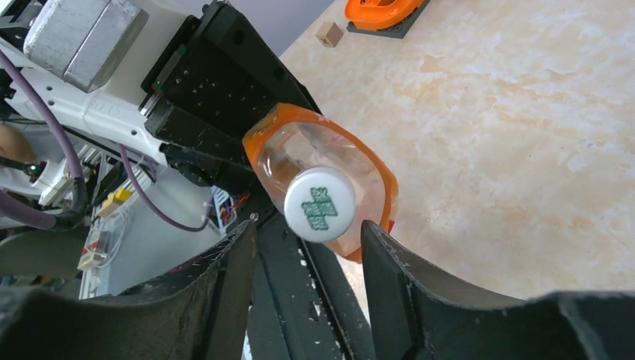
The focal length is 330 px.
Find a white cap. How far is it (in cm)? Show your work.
Location: (320, 206)
Edges: (320, 166), (320, 242)
Size in pixels = 242 - 166 = 76 px
Actual size ~ 3.1 cm
Depth = focal length * actual size / size in pixels = 330 * 3.1 / 76 = 13.5 cm
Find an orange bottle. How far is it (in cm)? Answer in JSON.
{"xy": [329, 183], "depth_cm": 13.0}
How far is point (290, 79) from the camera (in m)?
0.198
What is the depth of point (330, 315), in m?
0.364
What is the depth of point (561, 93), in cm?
31.5
